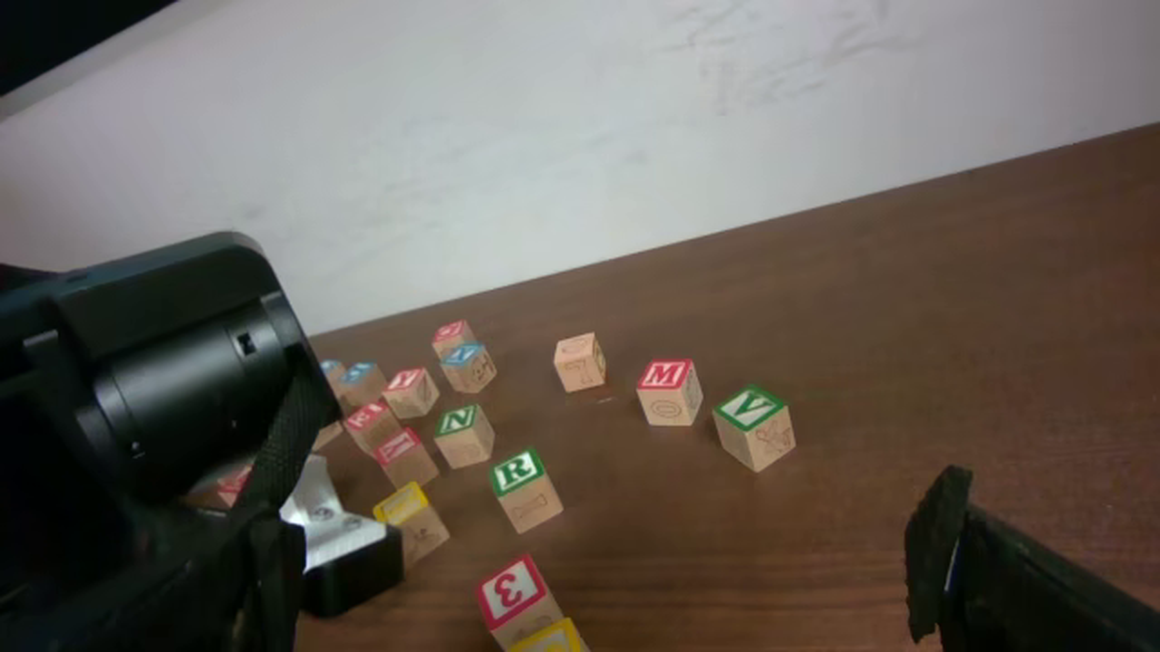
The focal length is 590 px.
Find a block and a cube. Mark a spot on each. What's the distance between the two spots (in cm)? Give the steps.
Block: at (754, 428), depth ≈ 30.8 cm
Cube: at (517, 604), depth ≈ 26.6 cm
Offset across the image ≈ 14.1 cm
Depth offset = 30.8 - 26.6 = 4.2 cm
Straight-line distance = √(offset across the image² + depth offset²) = √(14.1² + 4.2²) = 14.7 cm
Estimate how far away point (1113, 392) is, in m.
0.286
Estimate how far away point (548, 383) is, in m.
0.475
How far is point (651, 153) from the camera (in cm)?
57.6
